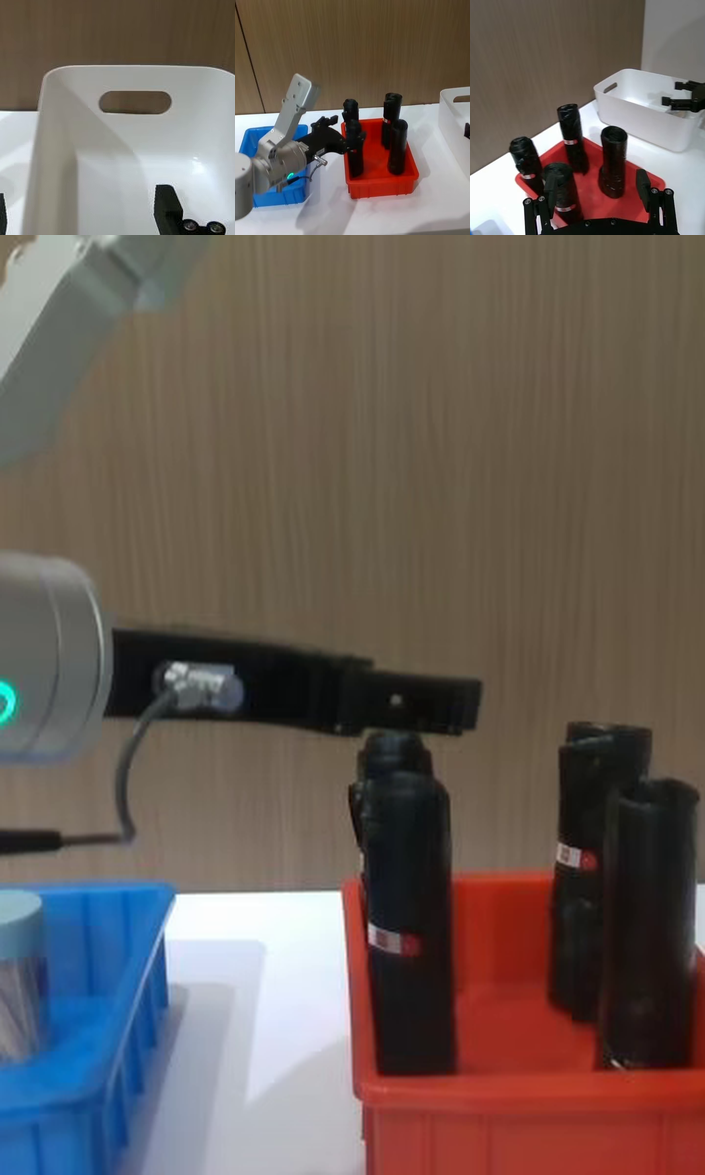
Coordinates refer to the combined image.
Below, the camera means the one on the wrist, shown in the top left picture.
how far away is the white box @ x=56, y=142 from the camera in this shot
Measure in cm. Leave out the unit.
37.8

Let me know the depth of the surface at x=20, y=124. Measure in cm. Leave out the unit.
47.5

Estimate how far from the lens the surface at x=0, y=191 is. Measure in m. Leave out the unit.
0.379

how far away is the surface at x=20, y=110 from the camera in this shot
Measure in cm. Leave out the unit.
50.6

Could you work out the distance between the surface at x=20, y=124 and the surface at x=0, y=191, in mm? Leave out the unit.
118

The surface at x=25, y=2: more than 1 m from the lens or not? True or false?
false

